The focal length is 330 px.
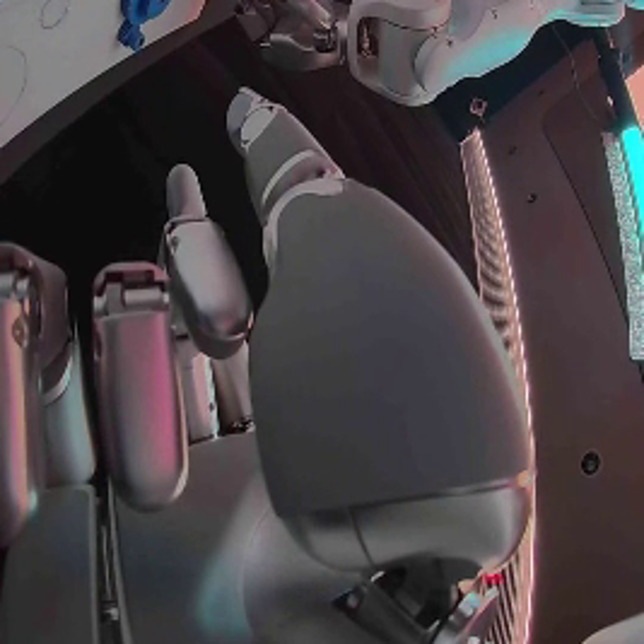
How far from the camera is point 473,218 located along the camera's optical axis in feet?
6.821

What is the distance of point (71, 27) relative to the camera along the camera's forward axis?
0.142 m

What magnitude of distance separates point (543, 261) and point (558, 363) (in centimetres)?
48.3

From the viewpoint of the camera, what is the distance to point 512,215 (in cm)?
181.1

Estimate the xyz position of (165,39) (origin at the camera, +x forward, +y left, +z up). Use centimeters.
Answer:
(29.9, 18.7, 27.1)

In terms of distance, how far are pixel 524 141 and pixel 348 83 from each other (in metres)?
1.524

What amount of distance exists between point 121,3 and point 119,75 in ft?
0.352

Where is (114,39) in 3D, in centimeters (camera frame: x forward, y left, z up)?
(20.2, 18.3, 19.7)

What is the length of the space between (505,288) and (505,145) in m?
1.097

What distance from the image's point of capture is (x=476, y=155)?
236.4 cm

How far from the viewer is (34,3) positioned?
0.324 feet

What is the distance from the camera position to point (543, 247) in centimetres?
154.7

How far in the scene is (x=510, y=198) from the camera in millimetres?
1882

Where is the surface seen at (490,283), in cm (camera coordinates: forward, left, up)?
(173.8, -96.2, 14.2)

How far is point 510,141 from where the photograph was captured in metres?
2.111

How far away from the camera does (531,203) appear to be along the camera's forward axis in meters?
1.730
